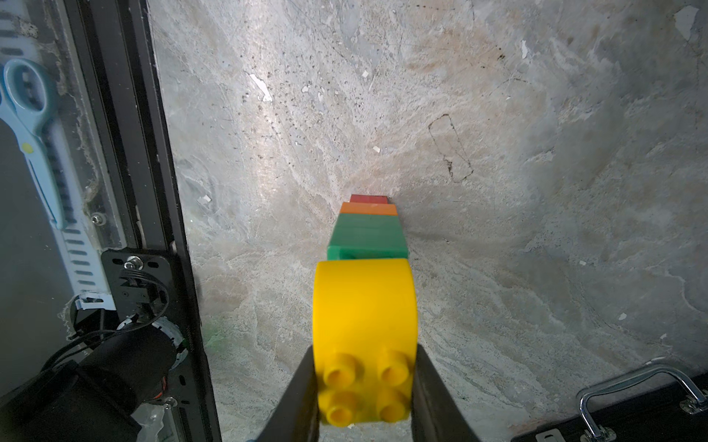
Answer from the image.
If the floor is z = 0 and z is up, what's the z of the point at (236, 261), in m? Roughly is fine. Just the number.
0.00

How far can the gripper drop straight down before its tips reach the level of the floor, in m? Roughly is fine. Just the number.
0.15

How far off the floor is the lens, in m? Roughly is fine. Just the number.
0.22

